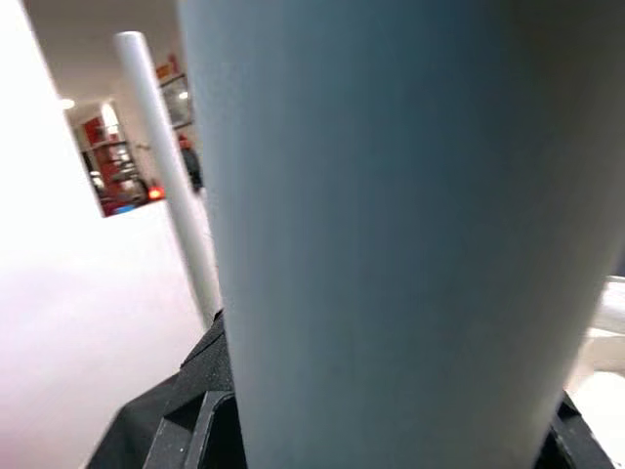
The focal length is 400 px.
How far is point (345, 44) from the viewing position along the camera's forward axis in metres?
0.041

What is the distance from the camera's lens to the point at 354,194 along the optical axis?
45 mm

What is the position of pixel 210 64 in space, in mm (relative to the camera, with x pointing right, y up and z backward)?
(-13, 20, -48)

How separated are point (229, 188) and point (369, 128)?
21mm

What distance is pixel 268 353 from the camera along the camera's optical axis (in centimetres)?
5.8

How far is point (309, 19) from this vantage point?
0.042 m

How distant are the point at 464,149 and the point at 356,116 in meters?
0.012

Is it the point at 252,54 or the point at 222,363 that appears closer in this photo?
the point at 252,54

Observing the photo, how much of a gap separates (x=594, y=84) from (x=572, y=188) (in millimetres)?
11

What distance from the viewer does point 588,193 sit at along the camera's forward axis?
4.5 centimetres

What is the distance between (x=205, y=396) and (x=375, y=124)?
0.175 feet

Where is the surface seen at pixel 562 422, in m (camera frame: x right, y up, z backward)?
(0.042, -0.032, -0.066)

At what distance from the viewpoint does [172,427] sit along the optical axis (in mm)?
65

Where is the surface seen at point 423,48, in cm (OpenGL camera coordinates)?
(1.1, 1.8, -4.0)

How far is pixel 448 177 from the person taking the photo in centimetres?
4.3

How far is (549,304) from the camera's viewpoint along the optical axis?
0.050m

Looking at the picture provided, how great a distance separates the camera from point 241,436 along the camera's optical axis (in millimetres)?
68

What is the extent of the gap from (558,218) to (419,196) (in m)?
0.017

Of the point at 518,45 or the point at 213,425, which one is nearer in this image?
the point at 518,45
